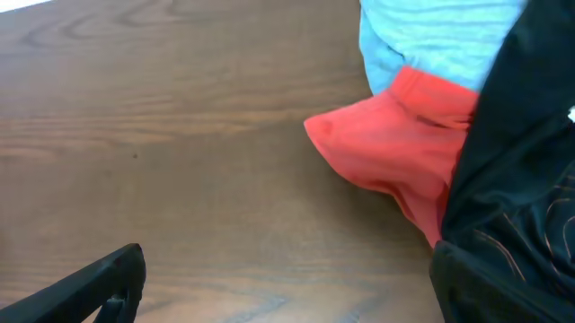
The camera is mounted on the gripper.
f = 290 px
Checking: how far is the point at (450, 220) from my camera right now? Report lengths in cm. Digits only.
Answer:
23
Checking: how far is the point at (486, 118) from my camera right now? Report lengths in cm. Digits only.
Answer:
26
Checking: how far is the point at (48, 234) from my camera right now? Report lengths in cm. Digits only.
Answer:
34
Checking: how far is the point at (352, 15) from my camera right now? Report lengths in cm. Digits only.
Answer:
38
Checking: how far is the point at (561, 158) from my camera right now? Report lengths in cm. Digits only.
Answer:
23
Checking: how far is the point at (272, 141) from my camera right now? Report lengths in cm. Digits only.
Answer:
33
